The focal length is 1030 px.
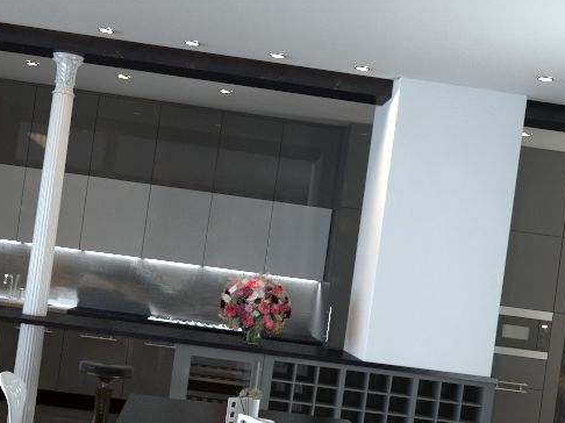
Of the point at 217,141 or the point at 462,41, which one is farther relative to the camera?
the point at 217,141

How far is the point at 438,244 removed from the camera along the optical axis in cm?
746

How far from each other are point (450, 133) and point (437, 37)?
4.52ft

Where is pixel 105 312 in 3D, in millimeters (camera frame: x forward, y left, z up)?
(9838, 1704, -967)

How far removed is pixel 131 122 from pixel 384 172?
129 inches

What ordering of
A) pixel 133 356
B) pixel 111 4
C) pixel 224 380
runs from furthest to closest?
pixel 133 356 > pixel 224 380 > pixel 111 4

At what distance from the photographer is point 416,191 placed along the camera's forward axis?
7463 mm

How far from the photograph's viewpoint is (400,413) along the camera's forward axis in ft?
24.7

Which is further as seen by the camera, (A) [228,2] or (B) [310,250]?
(B) [310,250]

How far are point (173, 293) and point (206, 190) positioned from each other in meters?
1.12

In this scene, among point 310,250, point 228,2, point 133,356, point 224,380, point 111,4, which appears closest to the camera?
point 228,2

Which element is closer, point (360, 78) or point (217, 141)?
point (360, 78)

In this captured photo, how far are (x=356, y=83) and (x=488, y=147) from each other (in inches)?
42.8

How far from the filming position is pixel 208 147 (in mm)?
10033

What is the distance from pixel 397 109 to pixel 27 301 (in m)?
3.06

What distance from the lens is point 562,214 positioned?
988 cm

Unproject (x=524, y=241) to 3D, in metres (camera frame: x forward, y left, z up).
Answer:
(9.83, -2.30, -0.29)

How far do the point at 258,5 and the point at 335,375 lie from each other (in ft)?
9.68

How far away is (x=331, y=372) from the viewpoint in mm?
7686

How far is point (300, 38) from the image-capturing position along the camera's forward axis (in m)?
6.72

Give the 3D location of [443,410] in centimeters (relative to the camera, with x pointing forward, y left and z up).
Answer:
(774, -122, -151)

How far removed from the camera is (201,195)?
394 inches

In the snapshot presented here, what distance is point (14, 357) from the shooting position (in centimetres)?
936
